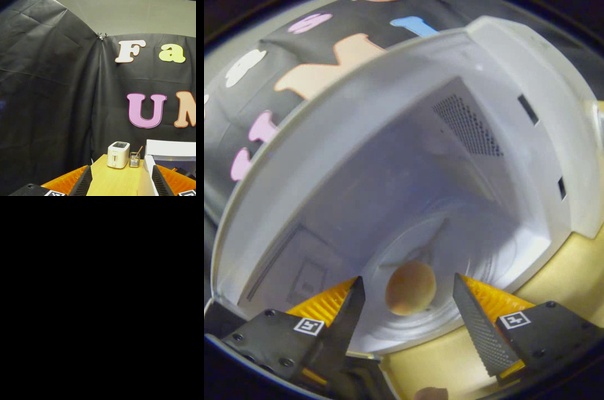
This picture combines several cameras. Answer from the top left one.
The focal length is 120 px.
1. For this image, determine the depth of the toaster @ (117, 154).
approx. 616 mm
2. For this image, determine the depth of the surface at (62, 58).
approx. 723 mm
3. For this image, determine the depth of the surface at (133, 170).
approx. 588 mm
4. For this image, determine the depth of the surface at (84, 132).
approx. 868 mm
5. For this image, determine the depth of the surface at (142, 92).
approx. 869 mm
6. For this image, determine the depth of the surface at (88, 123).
approx. 931 mm
